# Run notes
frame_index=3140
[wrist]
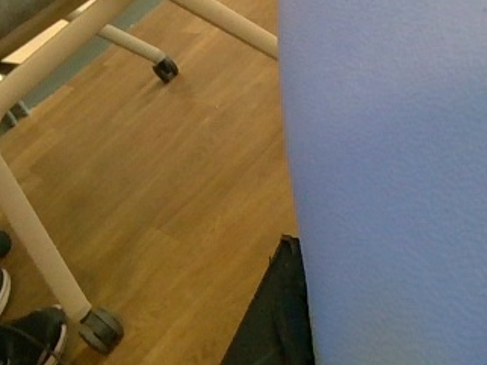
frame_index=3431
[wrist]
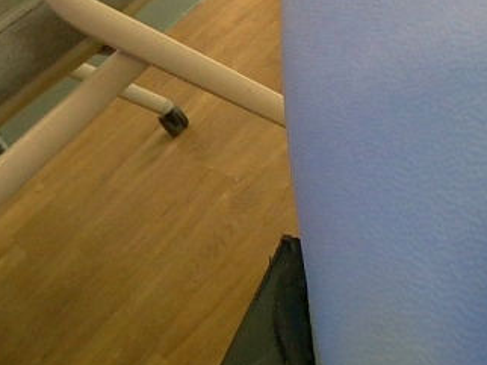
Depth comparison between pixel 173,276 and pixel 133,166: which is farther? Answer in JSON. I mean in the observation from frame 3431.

{"value": "pixel 133,166"}

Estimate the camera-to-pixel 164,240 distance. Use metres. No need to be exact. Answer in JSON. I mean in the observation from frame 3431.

{"value_m": 0.95}

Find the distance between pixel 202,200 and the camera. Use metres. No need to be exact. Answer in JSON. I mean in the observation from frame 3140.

{"value_m": 0.95}

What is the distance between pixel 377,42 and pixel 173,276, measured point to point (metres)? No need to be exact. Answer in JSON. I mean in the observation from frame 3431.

{"value_m": 0.83}

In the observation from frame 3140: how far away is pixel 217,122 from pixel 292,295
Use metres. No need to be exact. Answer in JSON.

{"value_m": 1.05}

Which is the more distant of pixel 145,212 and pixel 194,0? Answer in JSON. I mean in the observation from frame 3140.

{"value": "pixel 145,212"}

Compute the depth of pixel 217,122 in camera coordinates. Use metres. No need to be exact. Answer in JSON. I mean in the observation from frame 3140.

{"value_m": 1.12}

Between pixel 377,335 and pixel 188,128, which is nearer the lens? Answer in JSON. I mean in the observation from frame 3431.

{"value": "pixel 377,335"}

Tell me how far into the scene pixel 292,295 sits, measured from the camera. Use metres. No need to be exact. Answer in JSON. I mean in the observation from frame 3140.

{"value_m": 0.07}

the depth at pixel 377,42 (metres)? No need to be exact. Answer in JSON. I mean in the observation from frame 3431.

{"value_m": 0.07}

